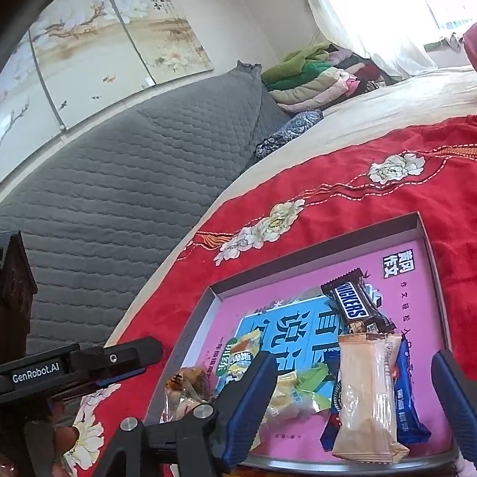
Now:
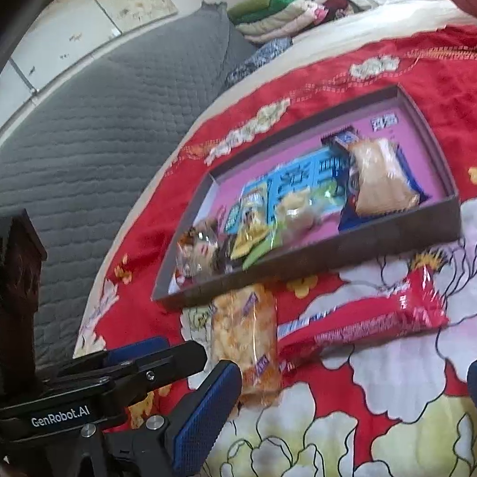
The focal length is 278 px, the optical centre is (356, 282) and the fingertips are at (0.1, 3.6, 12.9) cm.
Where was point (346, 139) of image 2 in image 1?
[348, 298]
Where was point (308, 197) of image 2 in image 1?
[291, 390]
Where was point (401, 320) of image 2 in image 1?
out of view
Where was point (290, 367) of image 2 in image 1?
out of view
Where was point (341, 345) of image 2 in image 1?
out of view
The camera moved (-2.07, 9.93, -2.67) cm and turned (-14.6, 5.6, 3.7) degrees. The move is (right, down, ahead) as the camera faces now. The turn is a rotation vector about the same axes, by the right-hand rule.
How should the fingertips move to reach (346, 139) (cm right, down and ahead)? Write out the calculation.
In image 1: (348, 298)
Lens distortion: too large to triangulate
Estimated depth: about 25.5 cm
Right of the camera: about -1.0 cm
Down from the camera: about -14.6 cm
Offset = (right, down, depth) - fingertips = (-1.0, -14.6, 25.5) - (0.1, 3.6, 12.9) = (-1.1, -18.2, 12.6) cm
Between the fingers? no
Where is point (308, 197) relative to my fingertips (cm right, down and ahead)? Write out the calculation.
In image 1: (291, 390)
Lens distortion: too large to triangulate
Estimated depth: about 21.1 cm
Right of the camera: about -3.8 cm
Down from the camera: about -6.8 cm
Offset = (right, down, depth) - fingertips = (-3.8, -6.8, 21.1) - (0.1, 3.6, 12.9) = (-3.9, -10.4, 8.2) cm
Between the fingers? no
